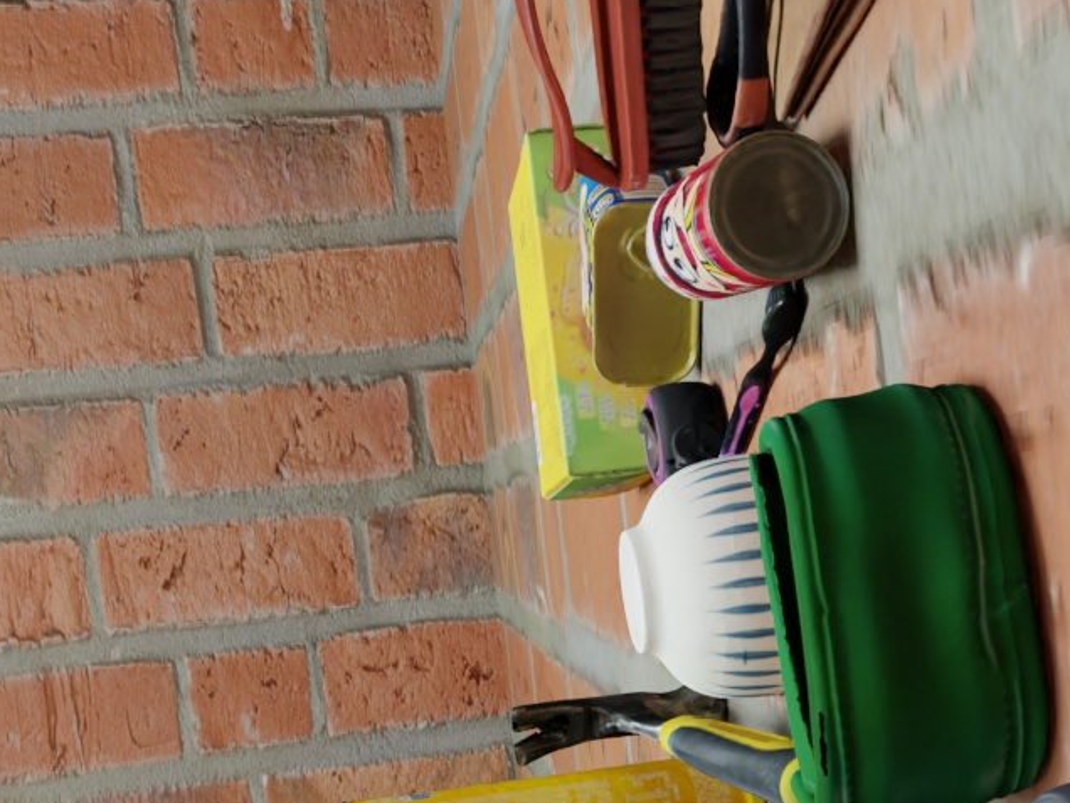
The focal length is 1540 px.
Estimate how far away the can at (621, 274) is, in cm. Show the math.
Edges: (651, 176), (658, 385)
Physical span ≈ 11.3 cm
Apparent span = √((658 − 651)² + (385 − 176)²) = 209 px
Distance = focal length × physical span / apparent span = 1540 × 11.3 / 209 = 83.3 cm
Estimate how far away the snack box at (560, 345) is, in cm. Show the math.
Edges: (548, 129), (591, 497)
Physical span ≈ 23.5 cm
Apparent span = √((591 − 548)² + (497 − 129)²) = 371 px
Distance = focal length × physical span / apparent span = 1540 × 23.5 / 371 = 97.5 cm
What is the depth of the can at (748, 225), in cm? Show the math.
Edges: (649, 214), (850, 214)
Physical span ≈ 7.9 cm
Apparent span = 850 − 649 = 201 px
Distance = focal length × physical span / apparent span = 1540 × 7.9 / 201 = 60.5 cm
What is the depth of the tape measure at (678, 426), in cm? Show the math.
Edges: (660, 385), (660, 484)
Physical span ≈ 5.1 cm
Apparent span = 484 − 385 = 99 px
Distance = focal length × physical span / apparent span = 1540 × 5.1 / 99 = 79.3 cm
